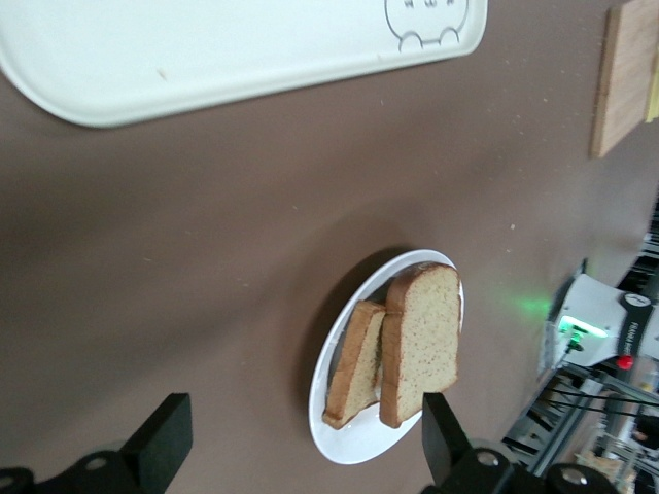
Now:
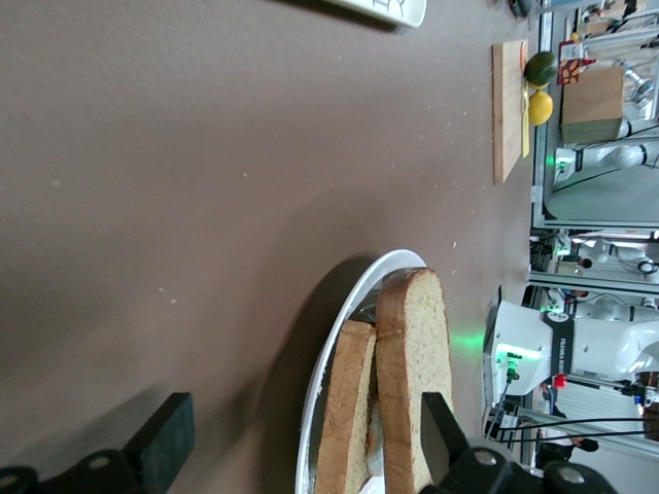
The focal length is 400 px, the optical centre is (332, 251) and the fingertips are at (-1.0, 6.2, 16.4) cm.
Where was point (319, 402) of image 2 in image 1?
[337, 348]
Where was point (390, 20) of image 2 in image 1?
[437, 58]
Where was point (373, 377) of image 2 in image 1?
[380, 339]
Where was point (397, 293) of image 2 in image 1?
[402, 286]
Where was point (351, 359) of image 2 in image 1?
[358, 327]
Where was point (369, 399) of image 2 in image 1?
[377, 352]
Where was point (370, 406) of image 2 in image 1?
[378, 356]
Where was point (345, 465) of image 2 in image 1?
[347, 390]
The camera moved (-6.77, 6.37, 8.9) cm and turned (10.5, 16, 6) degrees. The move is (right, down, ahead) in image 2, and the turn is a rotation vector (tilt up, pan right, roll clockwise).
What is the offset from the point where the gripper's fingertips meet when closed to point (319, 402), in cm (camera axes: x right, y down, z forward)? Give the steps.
Same point in image 1: (337, 348)
Lens distortion: small
Without the rotation = (337, 348) rotated by (-10.5, -16, -6) degrees = (235, 440)
Disparity in x = 235 - 319 = -84 px
Pixels from centre = 235 - 332 = -97 px
Depth = (focal length × move right - pixels from centre × move ahead) / disparity = (400 × (-6.77) - (-97) × 8.9) / (-84) = (-2708 - (-863.3)) / (-84) = -1844.7 / (-84) = 22.0 cm
Right of the camera = (x - centre x) × depth / focal length = (319 - 332) × 22.0 / 400 = -0.7 cm
Down from the camera = (y - centre y) × depth / focal length = (402 - 251) × 22.0 / 400 = 8.3 cm
Offset = (right, down, depth) - fingertips = (-0.7, 8.3, 22.0) - (-1.0, 6.2, 16.4) = (0.3, 2.1, 5.6) cm
If I closed now, would that point be between the fingertips? no
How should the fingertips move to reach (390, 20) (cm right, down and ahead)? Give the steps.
Same point in image 1: (437, 58)
Lens distortion: small
Without the rotation = (437, 58) rotated by (-10.5, -16, -6) degrees = (305, 142)
Disparity in y = 142 - 20 = 122 px
Pixels from centre = 142 - 251 = -109 px
Depth = (focal length × move down - pixels from centre × move ahead) / disparity = (400 × 6.37 - (-109) × 8.9) / 122 = (2548 - (-970.1)) / 122 = 3518.1 / 122 = 28.8 cm
Right of the camera ≈ 4.2 cm
Down from the camera ≈ -16.8 cm
Offset = (right, down, depth) - fingertips = (4.2, -16.8, 28.8) - (-1.0, 6.2, 16.4) = (5.2, -23.0, 12.4) cm
If I closed now, would that point be between the fingertips? no
